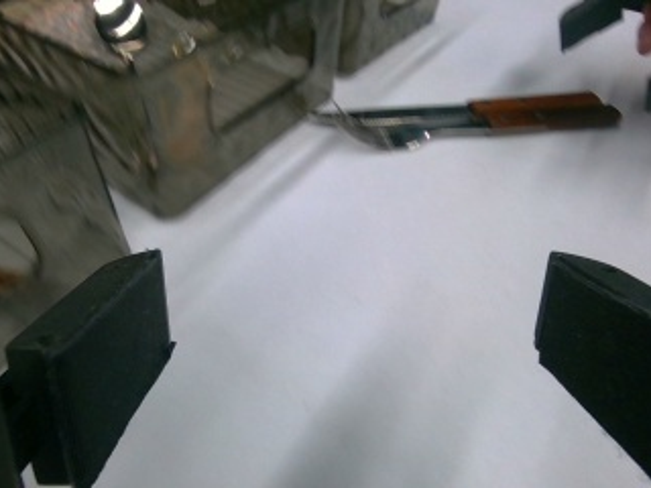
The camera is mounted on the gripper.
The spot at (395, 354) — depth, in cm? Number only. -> 17.7
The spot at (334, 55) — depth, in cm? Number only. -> 26.7
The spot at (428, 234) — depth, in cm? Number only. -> 22.2
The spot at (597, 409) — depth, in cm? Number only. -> 7.9
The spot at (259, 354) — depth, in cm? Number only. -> 17.1
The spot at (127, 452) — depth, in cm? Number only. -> 14.4
